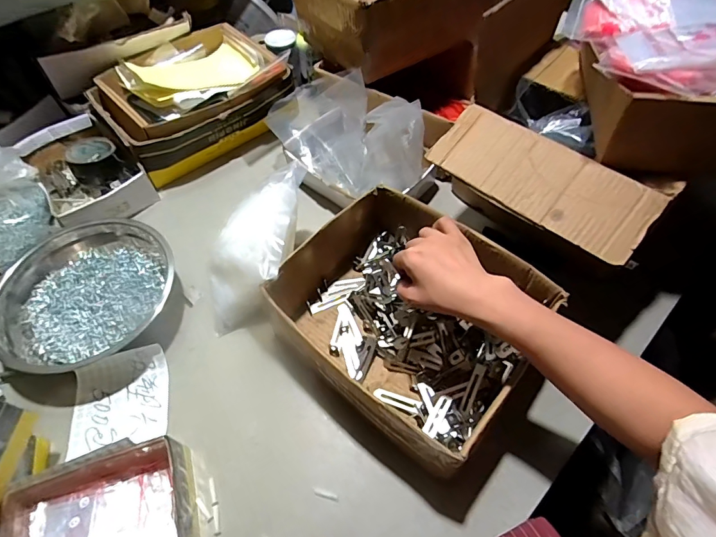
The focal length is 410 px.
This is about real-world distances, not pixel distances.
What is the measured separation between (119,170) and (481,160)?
25.47 inches

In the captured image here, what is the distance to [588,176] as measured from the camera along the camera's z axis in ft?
1.736

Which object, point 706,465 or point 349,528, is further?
point 349,528

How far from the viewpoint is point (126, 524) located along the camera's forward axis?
448mm

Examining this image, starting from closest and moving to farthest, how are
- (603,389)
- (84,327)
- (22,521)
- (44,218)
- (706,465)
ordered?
1. (706,465)
2. (603,389)
3. (22,521)
4. (84,327)
5. (44,218)

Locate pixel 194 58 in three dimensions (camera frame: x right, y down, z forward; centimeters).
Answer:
(-34.6, -44.5, 88.1)

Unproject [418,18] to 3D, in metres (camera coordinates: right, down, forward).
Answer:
(0.103, -0.424, 0.703)

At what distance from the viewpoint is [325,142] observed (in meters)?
0.781

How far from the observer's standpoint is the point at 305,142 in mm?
770

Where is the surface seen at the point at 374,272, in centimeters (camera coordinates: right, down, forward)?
(2.6, 0.7, 64.1)

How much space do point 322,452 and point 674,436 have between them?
368mm

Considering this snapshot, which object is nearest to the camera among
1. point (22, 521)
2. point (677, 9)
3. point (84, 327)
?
point (22, 521)

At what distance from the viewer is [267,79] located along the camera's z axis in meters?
0.778

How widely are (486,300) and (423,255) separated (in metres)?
0.079

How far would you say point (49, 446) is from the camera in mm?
533

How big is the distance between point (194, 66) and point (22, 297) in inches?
22.75

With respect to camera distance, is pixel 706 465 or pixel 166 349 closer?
pixel 706 465

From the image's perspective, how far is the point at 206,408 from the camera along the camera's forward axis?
1.857 feet

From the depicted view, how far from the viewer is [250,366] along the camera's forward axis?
595mm

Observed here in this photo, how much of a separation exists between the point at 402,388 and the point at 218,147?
58.3cm

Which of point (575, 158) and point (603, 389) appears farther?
point (575, 158)

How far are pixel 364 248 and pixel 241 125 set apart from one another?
14.56 inches

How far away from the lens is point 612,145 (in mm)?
511
